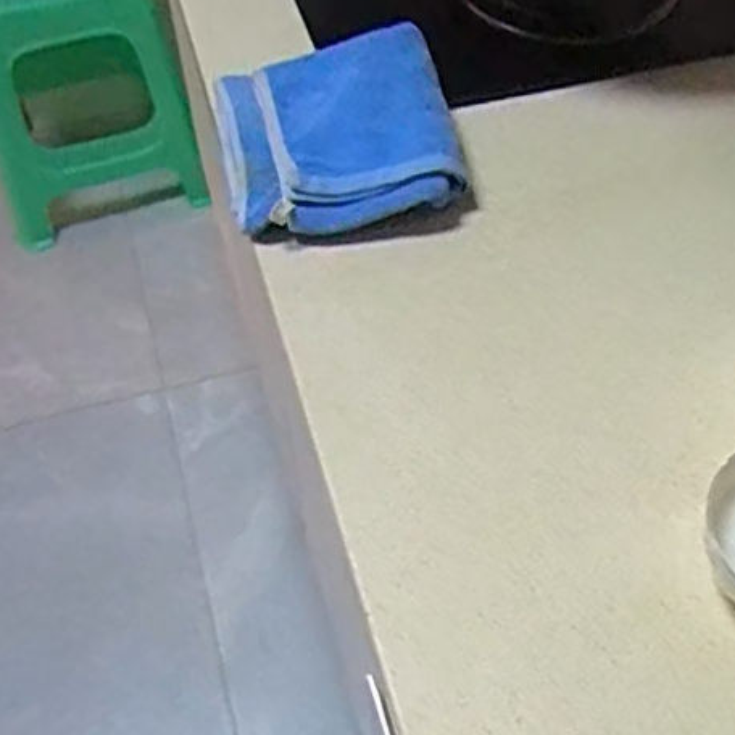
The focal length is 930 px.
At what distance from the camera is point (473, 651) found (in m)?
0.490

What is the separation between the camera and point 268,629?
133.4 centimetres

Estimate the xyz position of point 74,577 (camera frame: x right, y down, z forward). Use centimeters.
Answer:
(-43.7, 31.5, 139.4)

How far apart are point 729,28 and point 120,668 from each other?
1.098m

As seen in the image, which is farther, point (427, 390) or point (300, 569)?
point (300, 569)

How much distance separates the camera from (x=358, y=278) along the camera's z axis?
25.90 inches

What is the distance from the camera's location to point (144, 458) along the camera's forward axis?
4.970ft

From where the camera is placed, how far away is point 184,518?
1.457 metres

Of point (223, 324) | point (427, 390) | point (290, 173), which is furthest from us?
point (223, 324)

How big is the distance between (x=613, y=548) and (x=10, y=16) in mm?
1189

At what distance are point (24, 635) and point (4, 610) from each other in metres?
0.054

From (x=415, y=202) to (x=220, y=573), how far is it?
0.852 m

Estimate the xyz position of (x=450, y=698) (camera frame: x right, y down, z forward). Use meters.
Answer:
(0.044, 0.174, 0.479)

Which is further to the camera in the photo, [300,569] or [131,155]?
[131,155]

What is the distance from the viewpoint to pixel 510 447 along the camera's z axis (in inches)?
22.32

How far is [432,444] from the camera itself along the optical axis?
56.6 cm

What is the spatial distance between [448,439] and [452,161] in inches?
9.22

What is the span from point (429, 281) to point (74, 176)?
1164 mm

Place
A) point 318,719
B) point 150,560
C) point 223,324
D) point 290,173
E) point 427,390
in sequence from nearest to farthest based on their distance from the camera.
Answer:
point 427,390, point 290,173, point 318,719, point 150,560, point 223,324

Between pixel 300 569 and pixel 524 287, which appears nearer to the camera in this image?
pixel 524 287

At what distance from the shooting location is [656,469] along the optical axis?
561 millimetres

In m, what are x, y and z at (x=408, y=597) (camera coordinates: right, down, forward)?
(0.023, 0.128, 0.510)

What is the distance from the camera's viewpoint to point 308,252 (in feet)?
2.226
